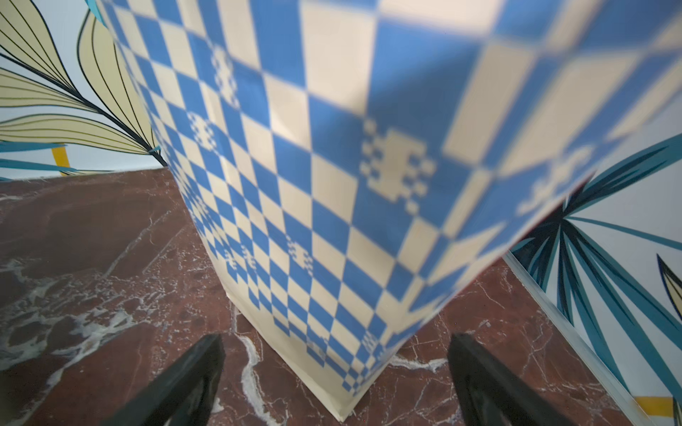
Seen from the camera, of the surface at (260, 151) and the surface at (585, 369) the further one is the surface at (585, 369).
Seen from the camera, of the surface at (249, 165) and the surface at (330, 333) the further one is the surface at (330, 333).
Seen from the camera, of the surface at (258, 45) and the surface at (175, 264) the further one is the surface at (175, 264).
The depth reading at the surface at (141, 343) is 8.9 inches.
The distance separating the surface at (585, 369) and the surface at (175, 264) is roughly 17.1 inches.
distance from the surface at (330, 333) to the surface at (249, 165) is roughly 2.9 inches
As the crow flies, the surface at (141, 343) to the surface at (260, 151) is 10.4 inches.
